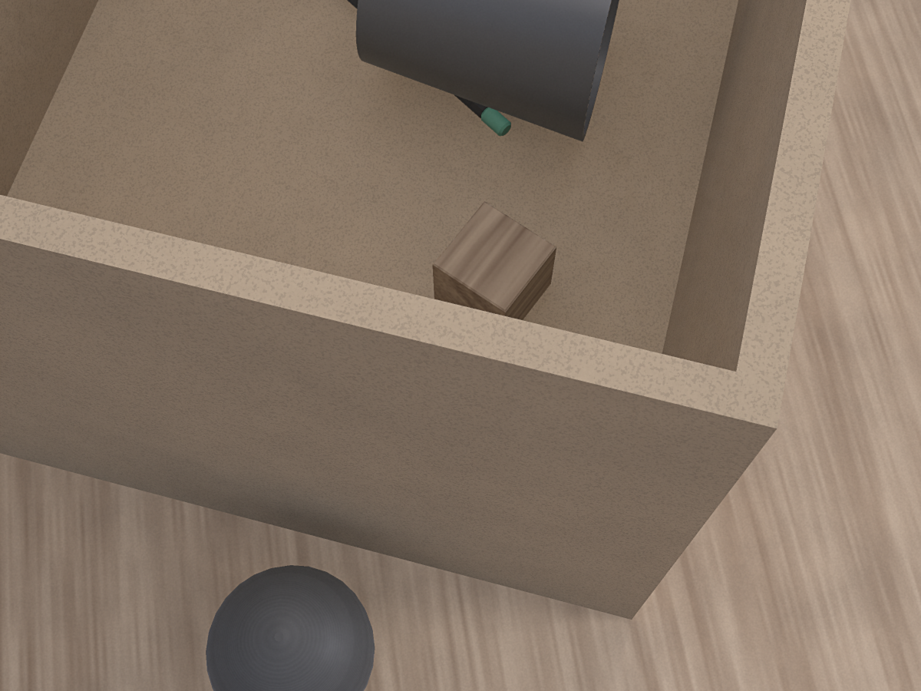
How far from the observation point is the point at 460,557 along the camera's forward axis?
418 millimetres

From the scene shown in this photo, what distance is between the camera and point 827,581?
1.455 feet

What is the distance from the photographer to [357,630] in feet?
1.293

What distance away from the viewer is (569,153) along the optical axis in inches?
20.10

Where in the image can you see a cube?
(494, 266)

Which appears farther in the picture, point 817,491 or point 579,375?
point 817,491

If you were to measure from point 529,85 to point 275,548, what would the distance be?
0.201m

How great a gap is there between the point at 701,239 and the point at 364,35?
0.160 metres

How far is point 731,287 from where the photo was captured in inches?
11.20

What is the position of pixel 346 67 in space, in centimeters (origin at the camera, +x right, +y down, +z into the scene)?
(-5.0, -12.3, 52.8)

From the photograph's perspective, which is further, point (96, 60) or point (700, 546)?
point (96, 60)

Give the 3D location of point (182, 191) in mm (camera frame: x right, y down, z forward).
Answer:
(-117, -65, 504)

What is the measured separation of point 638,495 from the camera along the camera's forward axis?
29.8cm

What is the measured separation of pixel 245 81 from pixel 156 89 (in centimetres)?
3.9

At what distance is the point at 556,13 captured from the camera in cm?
44.6

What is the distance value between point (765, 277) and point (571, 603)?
0.727 ft

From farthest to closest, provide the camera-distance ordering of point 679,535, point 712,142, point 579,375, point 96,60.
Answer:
point 96,60 → point 712,142 → point 679,535 → point 579,375

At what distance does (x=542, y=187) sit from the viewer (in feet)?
1.654
